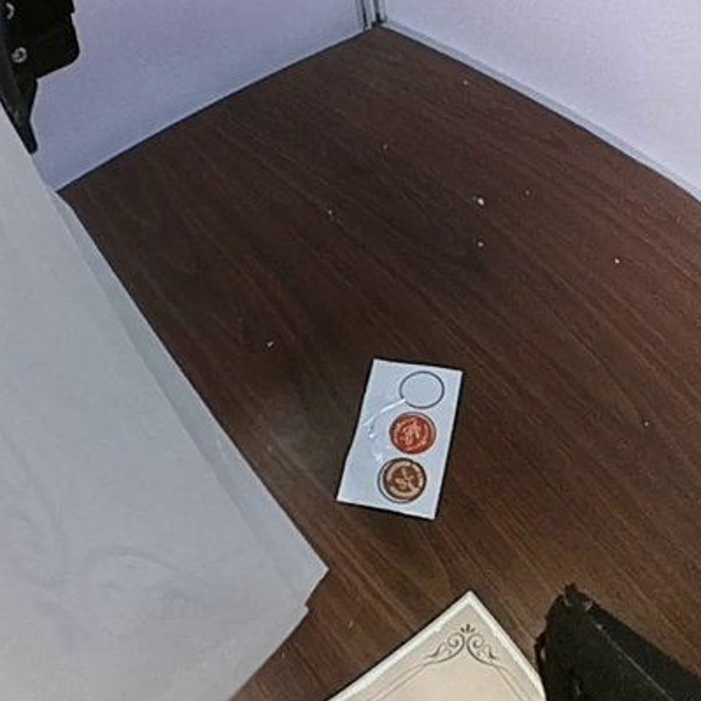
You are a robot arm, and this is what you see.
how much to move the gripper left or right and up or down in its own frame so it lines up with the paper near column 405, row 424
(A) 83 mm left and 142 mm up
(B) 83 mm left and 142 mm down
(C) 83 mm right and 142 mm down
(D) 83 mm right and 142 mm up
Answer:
(C) 83 mm right and 142 mm down
